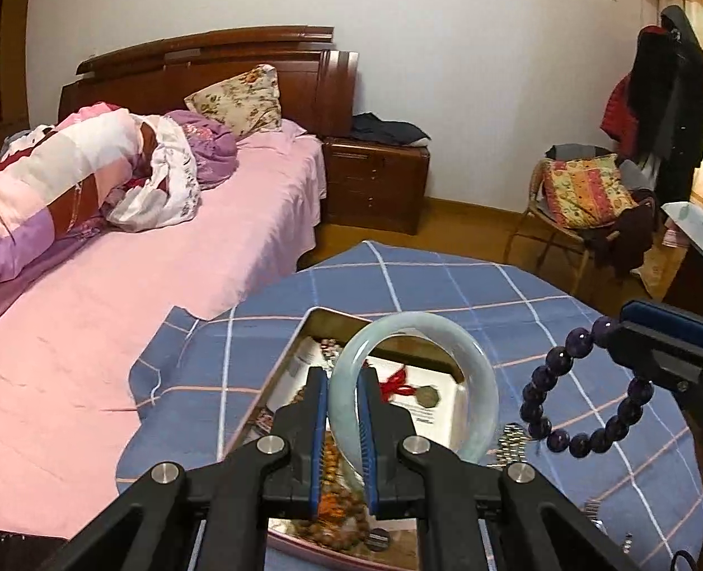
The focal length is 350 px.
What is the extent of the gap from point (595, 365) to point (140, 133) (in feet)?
3.838

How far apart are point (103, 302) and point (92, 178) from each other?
34.0cm

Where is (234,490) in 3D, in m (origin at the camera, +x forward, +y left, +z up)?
(0.061, 0.024, -0.043)

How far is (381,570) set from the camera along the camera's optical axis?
0.466 ft

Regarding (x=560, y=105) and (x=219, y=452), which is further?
(x=560, y=105)

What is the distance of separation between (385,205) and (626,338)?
168.5 centimetres

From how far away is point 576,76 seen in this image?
1528 millimetres

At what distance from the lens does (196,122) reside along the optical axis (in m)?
1.054

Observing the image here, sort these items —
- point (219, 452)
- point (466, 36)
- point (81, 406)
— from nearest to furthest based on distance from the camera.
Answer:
1. point (219, 452)
2. point (81, 406)
3. point (466, 36)

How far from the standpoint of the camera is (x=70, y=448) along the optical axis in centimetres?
30.2

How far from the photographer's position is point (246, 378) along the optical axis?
0.282 meters

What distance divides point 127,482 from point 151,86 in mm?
2080

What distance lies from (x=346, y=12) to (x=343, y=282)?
1828mm

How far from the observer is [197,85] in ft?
4.904

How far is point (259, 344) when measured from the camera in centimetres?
31.5

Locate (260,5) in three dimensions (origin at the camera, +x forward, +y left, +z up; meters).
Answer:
(1.412, 0.491, 1.573)

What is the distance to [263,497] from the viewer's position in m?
0.064

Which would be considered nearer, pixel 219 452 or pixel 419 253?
pixel 219 452

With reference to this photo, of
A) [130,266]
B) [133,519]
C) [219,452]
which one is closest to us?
[133,519]

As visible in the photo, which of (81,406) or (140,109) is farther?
(140,109)

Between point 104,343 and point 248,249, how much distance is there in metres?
0.390

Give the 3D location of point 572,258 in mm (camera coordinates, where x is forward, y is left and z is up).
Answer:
(1309, -989, 120)

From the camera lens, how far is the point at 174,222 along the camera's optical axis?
80.1 cm
